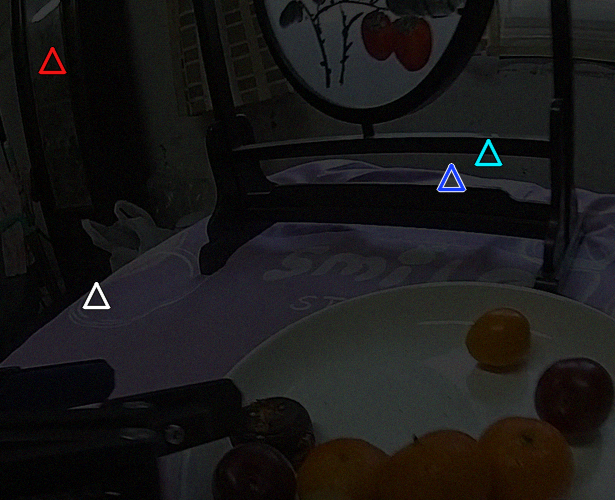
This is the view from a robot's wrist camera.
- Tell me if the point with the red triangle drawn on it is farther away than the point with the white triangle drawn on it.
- yes
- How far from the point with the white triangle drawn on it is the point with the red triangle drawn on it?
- 1324 millimeters
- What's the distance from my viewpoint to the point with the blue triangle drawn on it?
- 584 millimeters
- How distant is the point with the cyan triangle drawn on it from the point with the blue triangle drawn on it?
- 212 millimeters
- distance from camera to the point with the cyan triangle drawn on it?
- 374 millimeters
